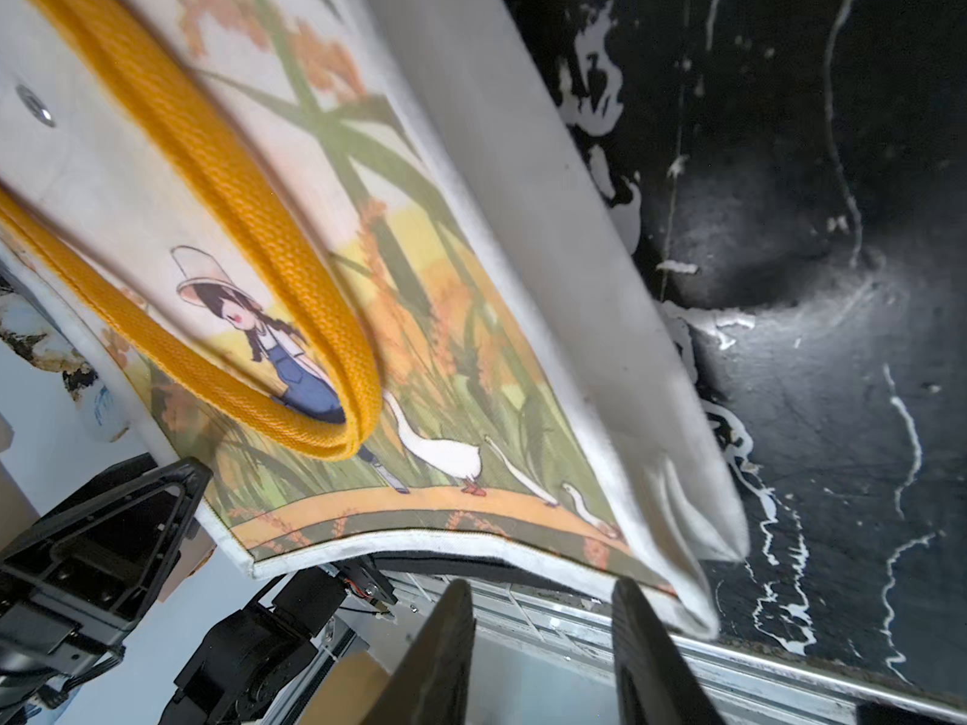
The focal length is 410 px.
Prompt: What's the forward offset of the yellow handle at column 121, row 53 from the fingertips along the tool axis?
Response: approximately 4.3 centimetres

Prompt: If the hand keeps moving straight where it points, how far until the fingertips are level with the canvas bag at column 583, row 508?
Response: approximately 4.4 centimetres

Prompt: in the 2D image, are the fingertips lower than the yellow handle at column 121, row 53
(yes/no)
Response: yes

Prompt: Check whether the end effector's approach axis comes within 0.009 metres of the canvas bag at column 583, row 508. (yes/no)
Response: no

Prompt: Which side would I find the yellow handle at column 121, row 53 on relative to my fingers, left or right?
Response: left

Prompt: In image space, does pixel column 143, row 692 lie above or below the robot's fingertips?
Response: below

